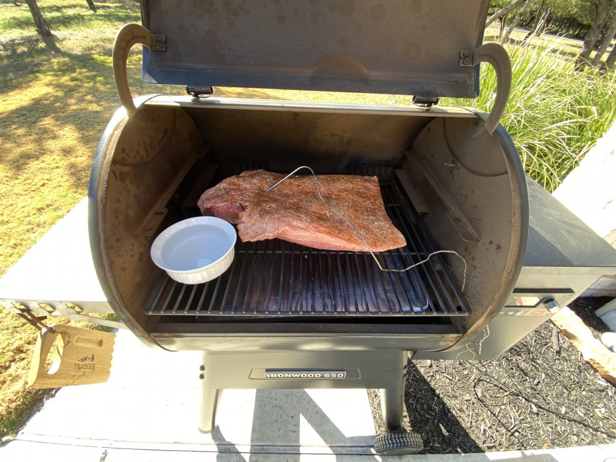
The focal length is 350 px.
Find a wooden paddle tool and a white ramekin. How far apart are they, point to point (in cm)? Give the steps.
Wooden paddle tool: pixel (71, 357), depth ≈ 61.2 cm
White ramekin: pixel (195, 249), depth ≈ 67.6 cm
Offset in the image plane ≈ 27.0 cm
Depth offset = 67.6 - 61.2 = 6.4 cm
Total distance = √(offset in the image plane² + depth offset²) = √(27.0² + 6.4²) = 27.7 cm
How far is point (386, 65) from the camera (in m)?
0.623
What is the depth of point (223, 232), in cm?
70.4
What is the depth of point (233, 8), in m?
0.591
